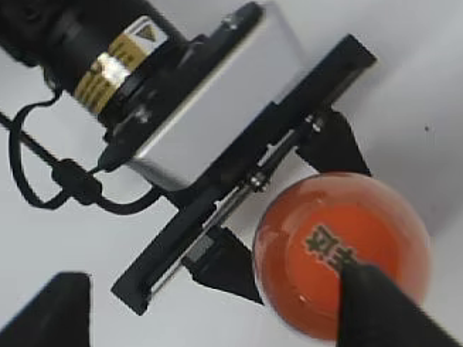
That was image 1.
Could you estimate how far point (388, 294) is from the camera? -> About 106 millimeters
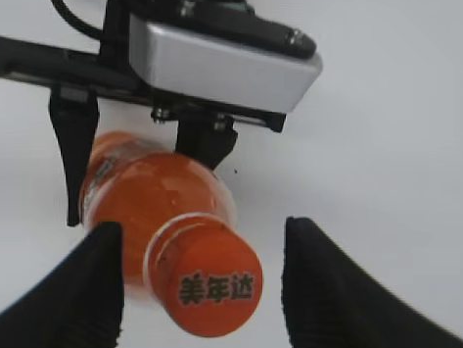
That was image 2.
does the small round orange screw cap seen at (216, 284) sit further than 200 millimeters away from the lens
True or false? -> False
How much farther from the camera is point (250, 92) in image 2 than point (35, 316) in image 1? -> 88 millimeters
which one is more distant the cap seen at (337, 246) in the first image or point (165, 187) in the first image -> Point (165, 187) in the first image
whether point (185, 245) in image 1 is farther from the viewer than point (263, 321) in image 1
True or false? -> False
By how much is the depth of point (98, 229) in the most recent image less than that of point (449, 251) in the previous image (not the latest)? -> 297 millimeters
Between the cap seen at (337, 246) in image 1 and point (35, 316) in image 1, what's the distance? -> About 101 millimeters
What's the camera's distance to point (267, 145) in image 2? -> About 398 millimeters
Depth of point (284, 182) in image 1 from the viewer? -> About 423 millimeters
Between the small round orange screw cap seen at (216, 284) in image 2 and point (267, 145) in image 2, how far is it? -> About 269 millimeters
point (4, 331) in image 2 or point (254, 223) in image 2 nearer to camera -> Point (4, 331) in image 2
